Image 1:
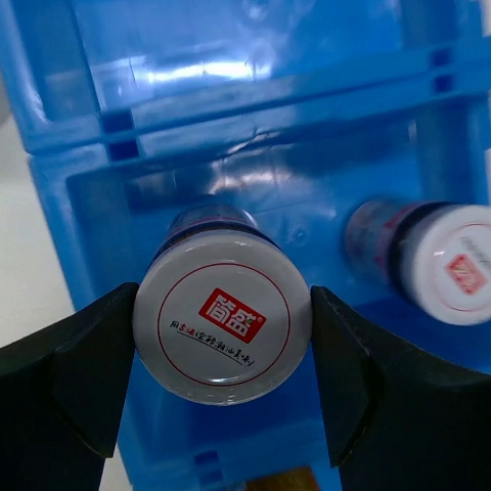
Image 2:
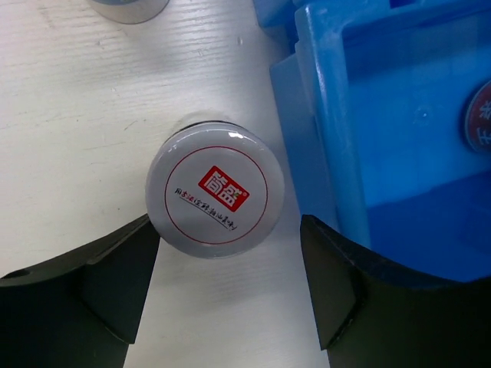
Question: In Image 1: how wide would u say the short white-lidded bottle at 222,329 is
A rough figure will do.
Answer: 6cm

